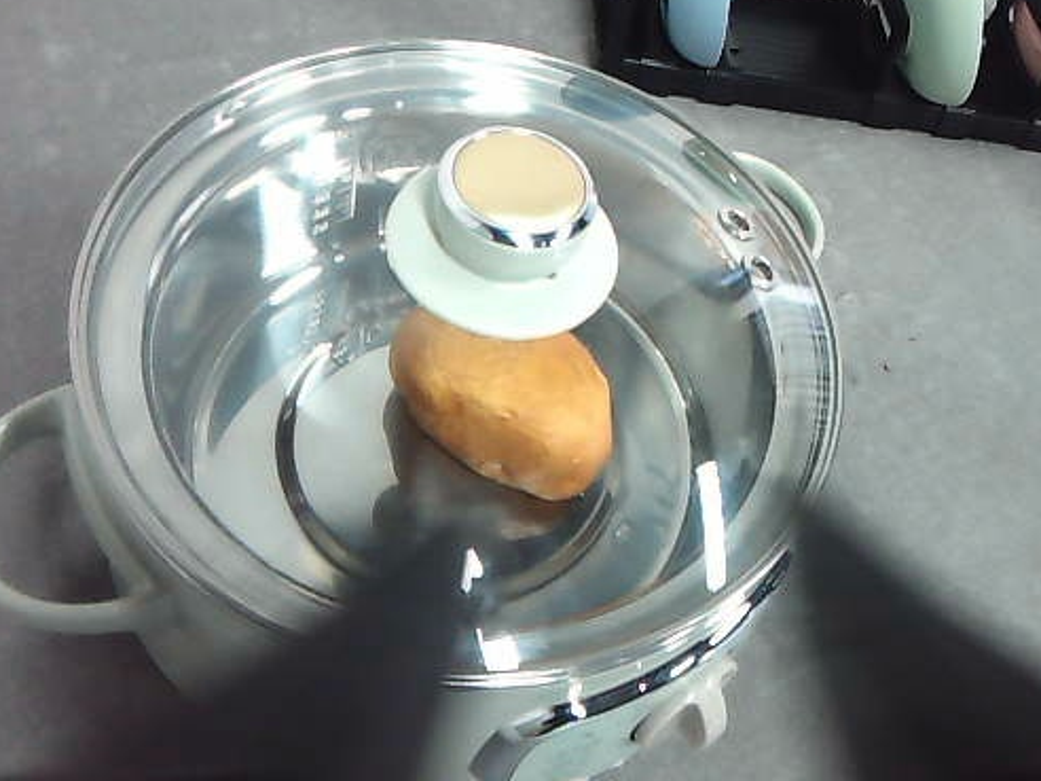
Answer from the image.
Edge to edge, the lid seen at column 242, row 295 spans 23.8 centimetres.
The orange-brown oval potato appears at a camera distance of 33.7 centimetres.
